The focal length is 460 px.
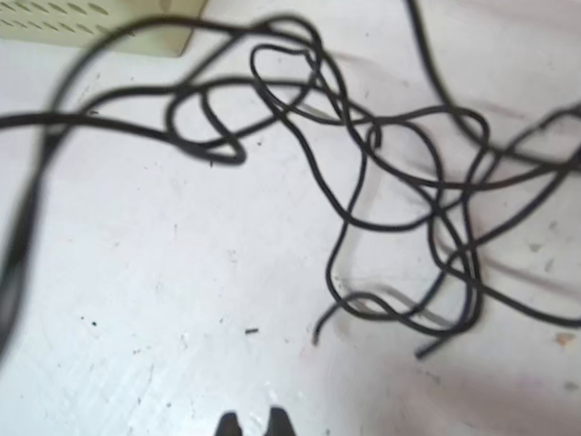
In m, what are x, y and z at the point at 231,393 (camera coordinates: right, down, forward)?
(-0.019, 0.050, 0.145)

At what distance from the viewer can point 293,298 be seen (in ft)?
0.476

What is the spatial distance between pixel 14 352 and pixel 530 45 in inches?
8.54

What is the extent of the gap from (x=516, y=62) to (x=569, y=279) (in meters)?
0.059

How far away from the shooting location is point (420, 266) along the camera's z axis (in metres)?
0.133

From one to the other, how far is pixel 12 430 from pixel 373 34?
195 millimetres

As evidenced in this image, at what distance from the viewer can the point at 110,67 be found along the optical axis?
216 mm

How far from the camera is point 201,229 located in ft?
0.547

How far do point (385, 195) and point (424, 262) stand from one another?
0.072 feet

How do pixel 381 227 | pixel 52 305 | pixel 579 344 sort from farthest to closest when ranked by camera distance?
pixel 52 305, pixel 381 227, pixel 579 344

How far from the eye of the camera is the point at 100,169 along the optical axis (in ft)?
0.653

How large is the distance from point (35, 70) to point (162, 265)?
6.26 inches

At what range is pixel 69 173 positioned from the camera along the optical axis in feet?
0.681

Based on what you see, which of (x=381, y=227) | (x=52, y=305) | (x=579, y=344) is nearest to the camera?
(x=579, y=344)

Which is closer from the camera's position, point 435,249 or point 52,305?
point 435,249

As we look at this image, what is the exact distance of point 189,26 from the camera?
193 millimetres

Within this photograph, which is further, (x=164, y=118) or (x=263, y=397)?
(x=164, y=118)

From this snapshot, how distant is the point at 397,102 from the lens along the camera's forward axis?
0.489 feet

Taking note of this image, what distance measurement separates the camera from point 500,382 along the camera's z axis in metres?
0.118

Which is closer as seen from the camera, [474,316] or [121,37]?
[474,316]

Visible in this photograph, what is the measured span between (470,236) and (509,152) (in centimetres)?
2.5

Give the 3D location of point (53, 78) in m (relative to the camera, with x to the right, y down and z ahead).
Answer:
(-0.132, -0.072, 0.236)

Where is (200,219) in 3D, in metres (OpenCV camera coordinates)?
(-0.034, 0.000, 0.168)
